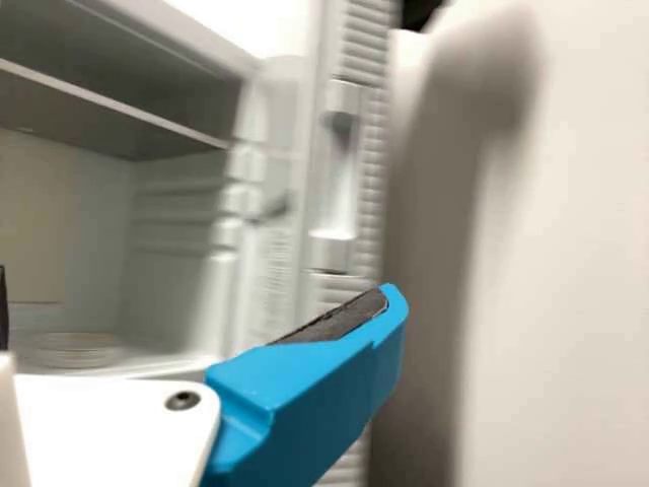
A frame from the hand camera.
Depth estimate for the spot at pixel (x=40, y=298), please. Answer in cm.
59.2 cm

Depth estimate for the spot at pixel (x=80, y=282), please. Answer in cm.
62.2 cm

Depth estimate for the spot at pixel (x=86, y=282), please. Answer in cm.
62.7 cm

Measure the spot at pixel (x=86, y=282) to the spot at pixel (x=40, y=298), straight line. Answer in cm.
5.7 cm

